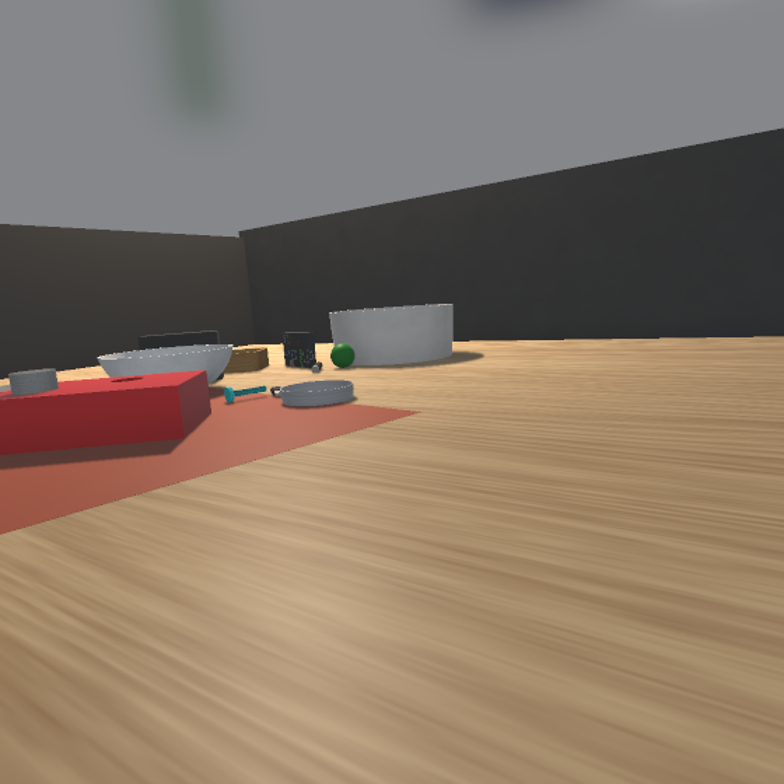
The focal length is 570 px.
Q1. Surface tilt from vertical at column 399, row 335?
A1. Approx. 4 deg

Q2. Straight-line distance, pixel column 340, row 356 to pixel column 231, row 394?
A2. Approx. 0.299 meters

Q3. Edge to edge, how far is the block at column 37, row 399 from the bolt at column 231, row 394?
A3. Approx. 0.061 meters

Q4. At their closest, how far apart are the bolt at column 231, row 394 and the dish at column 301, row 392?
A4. Approx. 0.047 meters

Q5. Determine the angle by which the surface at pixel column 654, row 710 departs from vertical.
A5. Approx. 90 deg

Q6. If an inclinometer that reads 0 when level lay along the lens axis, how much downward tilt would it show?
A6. Approx. 9 deg

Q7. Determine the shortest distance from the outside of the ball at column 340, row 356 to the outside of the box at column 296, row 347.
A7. Approx. 0.045 meters

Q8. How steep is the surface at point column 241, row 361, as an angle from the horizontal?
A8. Approx. 90 deg

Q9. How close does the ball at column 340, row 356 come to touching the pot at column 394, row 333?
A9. Approx. 0.008 meters

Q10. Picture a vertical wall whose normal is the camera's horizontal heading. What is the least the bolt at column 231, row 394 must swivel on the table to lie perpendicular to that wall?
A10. Approx. 52 deg

